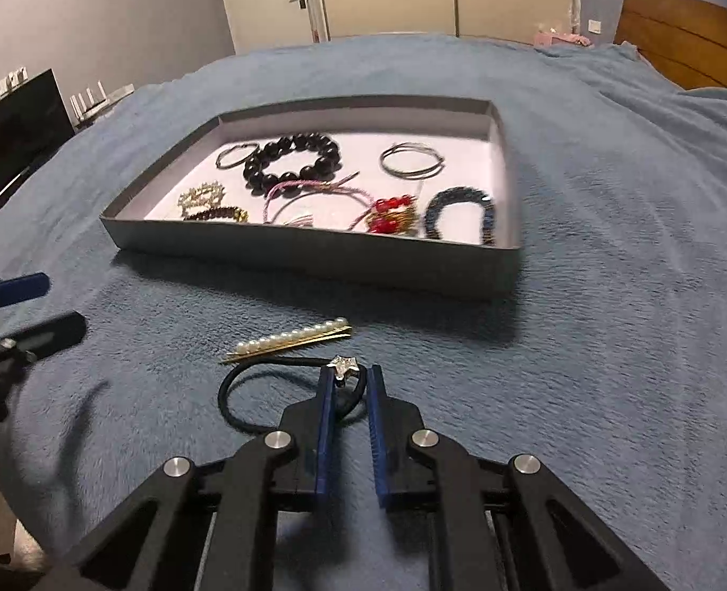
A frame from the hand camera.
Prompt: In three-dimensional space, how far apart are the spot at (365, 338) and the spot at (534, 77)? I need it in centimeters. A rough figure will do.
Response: 64

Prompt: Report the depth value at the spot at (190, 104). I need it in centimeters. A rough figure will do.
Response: 54

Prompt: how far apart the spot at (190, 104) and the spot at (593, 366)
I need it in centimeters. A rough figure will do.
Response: 77

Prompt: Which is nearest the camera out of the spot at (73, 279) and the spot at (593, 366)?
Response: spot at (593, 366)

